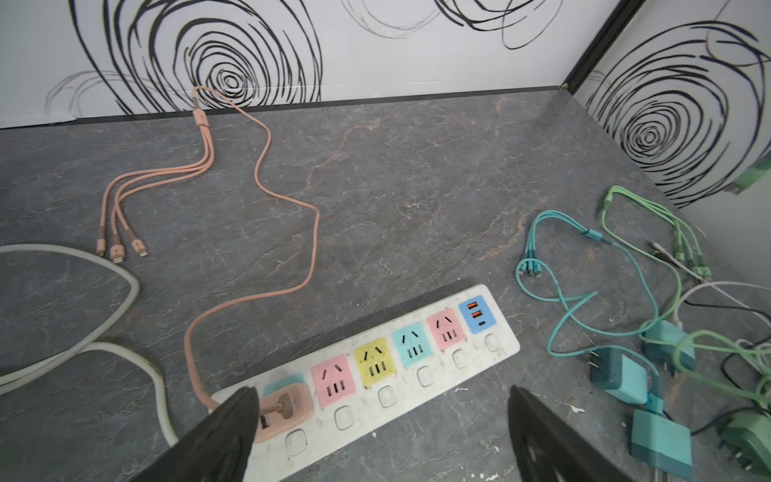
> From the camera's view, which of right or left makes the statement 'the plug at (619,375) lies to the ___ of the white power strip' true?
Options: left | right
right
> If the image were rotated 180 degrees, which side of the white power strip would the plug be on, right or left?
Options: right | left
left
